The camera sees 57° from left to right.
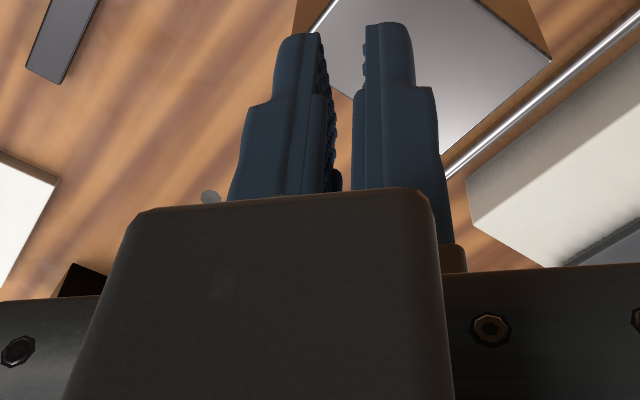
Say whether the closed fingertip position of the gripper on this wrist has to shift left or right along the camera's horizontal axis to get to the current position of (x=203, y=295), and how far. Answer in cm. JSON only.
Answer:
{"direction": "left", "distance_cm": 1.8}

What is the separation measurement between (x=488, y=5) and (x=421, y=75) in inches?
1.34

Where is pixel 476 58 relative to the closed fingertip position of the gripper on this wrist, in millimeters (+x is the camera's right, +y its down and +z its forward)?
(50, -19, 61)

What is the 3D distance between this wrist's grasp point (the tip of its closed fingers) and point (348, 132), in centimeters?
27.9

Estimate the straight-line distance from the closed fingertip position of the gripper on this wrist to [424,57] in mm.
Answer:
71

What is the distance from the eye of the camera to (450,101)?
22.9 centimetres

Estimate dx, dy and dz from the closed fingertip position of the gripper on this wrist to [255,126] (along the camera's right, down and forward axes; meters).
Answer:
(-0.021, 0.018, -0.034)

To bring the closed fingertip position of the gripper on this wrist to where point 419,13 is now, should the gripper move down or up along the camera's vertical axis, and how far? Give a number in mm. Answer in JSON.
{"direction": "up", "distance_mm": 32}

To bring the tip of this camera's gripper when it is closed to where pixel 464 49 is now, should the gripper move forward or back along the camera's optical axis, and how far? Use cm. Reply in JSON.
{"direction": "forward", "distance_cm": 5.8}

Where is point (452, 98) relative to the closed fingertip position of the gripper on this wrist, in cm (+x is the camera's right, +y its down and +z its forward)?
(4.4, -0.6, 7.4)

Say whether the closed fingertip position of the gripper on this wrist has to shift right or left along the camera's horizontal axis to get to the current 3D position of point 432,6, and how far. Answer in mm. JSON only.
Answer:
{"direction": "right", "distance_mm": 31}

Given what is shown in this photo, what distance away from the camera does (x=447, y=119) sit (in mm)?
235

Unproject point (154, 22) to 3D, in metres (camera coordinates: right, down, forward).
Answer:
(-0.107, -0.115, 0.377)

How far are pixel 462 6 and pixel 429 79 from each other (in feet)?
0.101

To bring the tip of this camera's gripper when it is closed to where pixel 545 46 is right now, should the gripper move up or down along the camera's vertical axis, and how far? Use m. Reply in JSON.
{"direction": "up", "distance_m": 0.024}

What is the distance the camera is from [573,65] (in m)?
0.372

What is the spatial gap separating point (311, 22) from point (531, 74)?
84 millimetres

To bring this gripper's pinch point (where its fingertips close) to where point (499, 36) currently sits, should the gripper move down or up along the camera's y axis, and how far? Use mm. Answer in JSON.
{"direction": "up", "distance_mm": 25}

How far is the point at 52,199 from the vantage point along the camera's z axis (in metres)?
0.501

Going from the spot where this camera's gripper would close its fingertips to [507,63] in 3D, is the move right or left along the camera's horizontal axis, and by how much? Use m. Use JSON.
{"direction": "right", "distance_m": 0.062}
